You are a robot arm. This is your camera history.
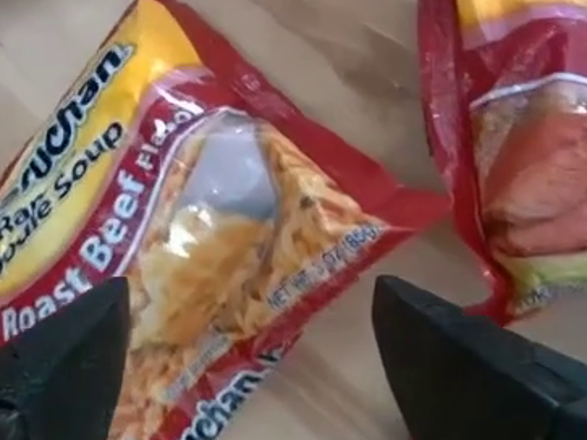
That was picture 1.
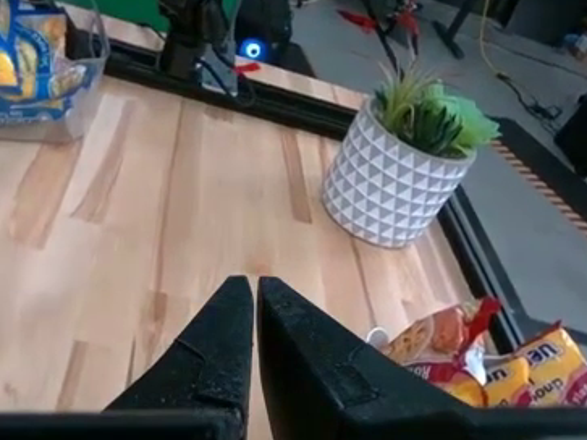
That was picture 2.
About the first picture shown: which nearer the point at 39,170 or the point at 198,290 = point at 198,290
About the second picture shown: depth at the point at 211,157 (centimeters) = 61.6
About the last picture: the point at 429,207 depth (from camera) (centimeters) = 58.8
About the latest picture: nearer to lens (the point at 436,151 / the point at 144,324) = point at 144,324
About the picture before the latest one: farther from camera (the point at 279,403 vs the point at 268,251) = point at 279,403
